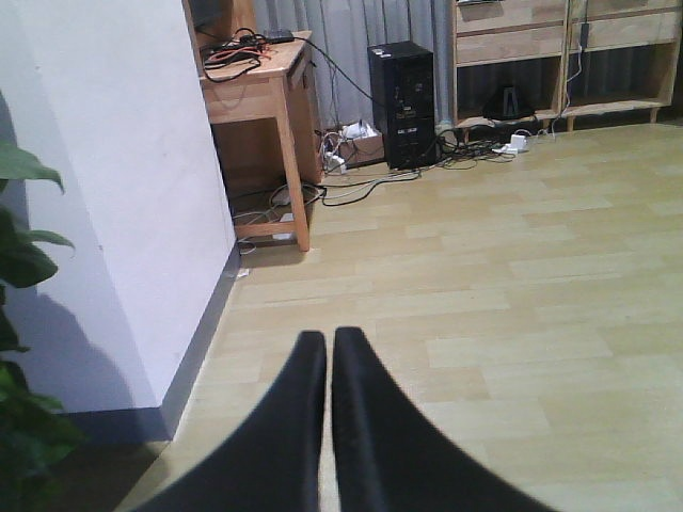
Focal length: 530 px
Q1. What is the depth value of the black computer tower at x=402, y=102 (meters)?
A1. 2.678 m

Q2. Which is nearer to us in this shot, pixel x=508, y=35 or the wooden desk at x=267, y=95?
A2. the wooden desk at x=267, y=95

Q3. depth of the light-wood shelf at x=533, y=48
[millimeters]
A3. 2830 mm

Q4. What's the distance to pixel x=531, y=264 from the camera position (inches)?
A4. 72.7 in

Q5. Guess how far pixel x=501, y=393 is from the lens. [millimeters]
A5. 1328 mm

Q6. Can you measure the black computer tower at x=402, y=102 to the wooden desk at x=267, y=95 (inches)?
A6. 39.6 in

